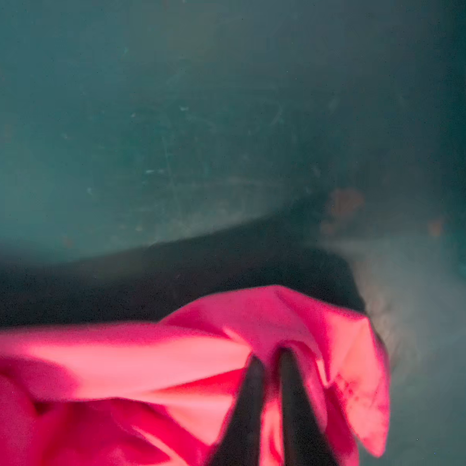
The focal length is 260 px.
Relative to my gripper, is the cloth seen at (117, 393) on the left or the right? -> Left
Teleop check: in the wrist view, should I jog up or down to line up with the cloth seen at (117, 393), and how far? (in cm) Round it. -> Down 3 cm
Give the along-axis distance from the fingertip plane to the cloth seen at (117, 393). (in cm) Round it. -> 1 cm
